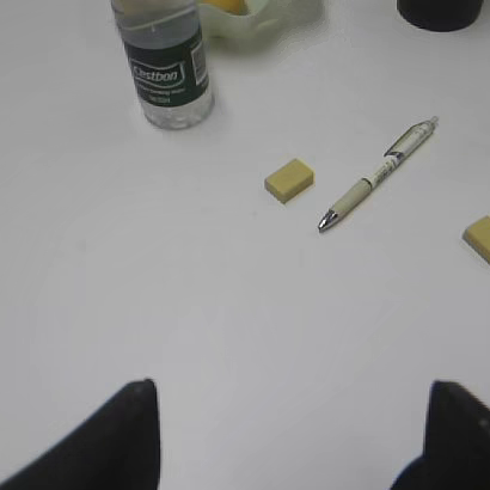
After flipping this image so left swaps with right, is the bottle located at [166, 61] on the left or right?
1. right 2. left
1. right
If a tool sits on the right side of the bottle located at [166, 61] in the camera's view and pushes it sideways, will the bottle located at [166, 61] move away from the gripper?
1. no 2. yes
2. yes
